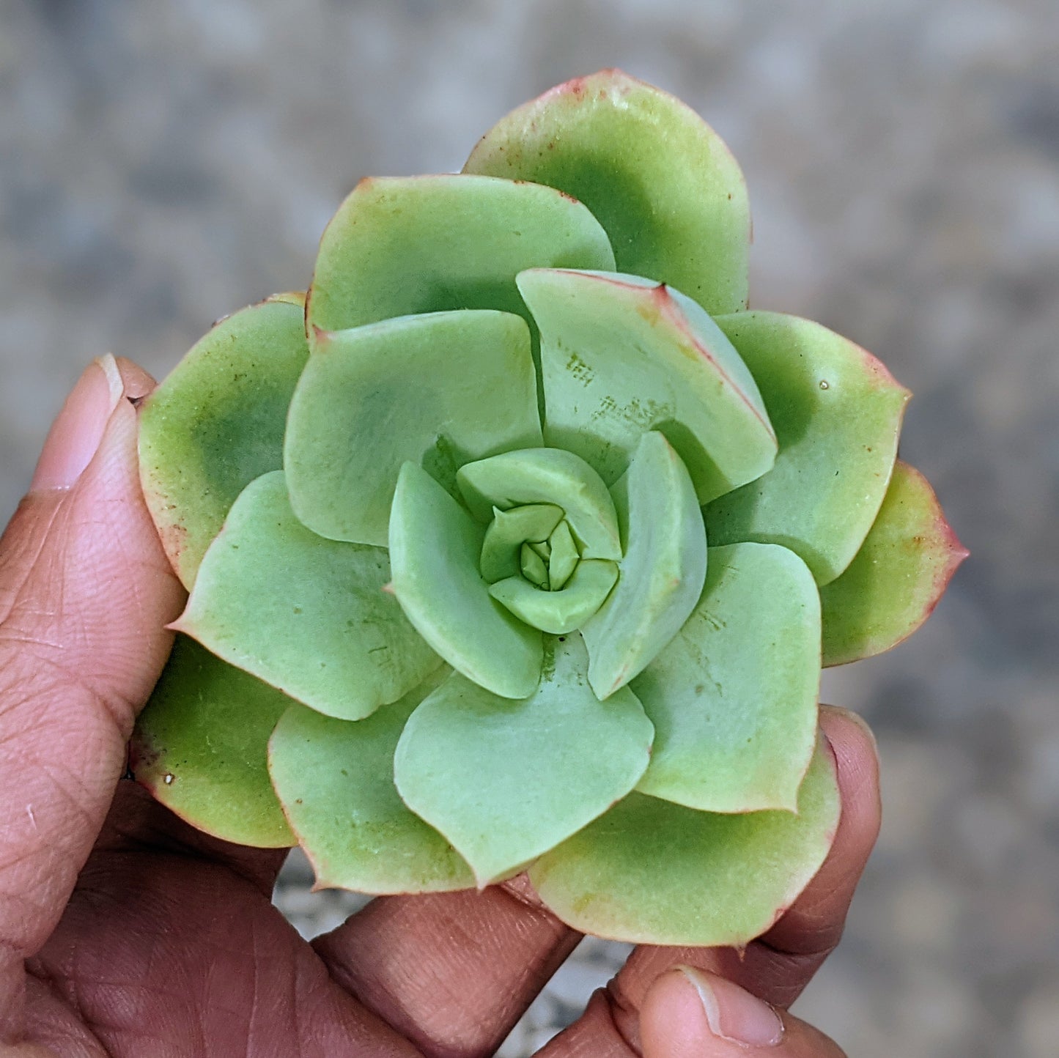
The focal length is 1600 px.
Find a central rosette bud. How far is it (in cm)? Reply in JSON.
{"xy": [545, 535], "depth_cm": 17.8}
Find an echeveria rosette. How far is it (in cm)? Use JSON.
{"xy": [532, 541], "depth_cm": 18.0}
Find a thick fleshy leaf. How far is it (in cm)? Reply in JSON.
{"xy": [444, 247], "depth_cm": 16.8}
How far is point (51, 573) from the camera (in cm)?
18.4
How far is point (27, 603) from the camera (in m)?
0.184
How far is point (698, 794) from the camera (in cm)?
16.2
